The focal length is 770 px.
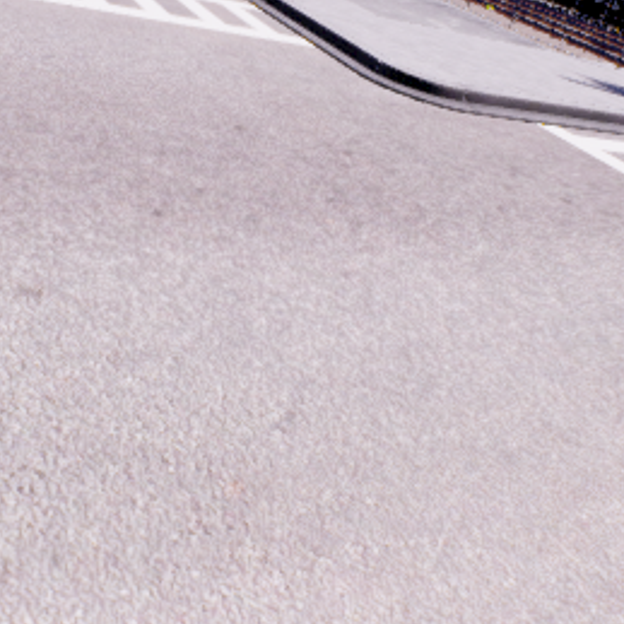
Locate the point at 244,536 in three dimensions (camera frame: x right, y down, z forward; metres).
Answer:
(-0.31, 0.94, 3.64)

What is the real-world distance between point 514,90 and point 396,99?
311cm

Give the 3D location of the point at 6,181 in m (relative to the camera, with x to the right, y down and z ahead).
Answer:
(-2.32, -0.99, 5.63)

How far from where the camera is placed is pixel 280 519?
3.79 meters

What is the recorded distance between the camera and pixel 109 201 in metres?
5.87

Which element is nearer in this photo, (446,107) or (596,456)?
(596,456)

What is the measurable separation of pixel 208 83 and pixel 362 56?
14.0 ft

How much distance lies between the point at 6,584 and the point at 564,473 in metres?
3.08

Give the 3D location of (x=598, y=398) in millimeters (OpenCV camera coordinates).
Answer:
(1936, 531, 5608)

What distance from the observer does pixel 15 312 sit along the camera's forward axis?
4.40m

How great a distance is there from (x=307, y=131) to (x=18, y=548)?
254 inches

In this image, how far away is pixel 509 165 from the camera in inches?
396

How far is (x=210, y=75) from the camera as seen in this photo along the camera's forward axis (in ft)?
31.7

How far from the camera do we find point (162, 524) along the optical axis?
355 centimetres

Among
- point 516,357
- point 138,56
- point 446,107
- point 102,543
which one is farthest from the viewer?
point 446,107

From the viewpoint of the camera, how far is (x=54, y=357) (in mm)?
4191

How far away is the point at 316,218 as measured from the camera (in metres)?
6.78

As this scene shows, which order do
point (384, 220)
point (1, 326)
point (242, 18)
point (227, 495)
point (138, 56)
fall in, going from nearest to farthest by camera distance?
point (227, 495) < point (1, 326) < point (384, 220) < point (138, 56) < point (242, 18)

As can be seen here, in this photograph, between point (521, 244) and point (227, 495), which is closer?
point (227, 495)

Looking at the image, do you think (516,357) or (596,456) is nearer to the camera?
(596,456)

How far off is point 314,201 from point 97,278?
2685 mm

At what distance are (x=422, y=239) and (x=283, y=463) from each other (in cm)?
349

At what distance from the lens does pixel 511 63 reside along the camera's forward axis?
16006 millimetres
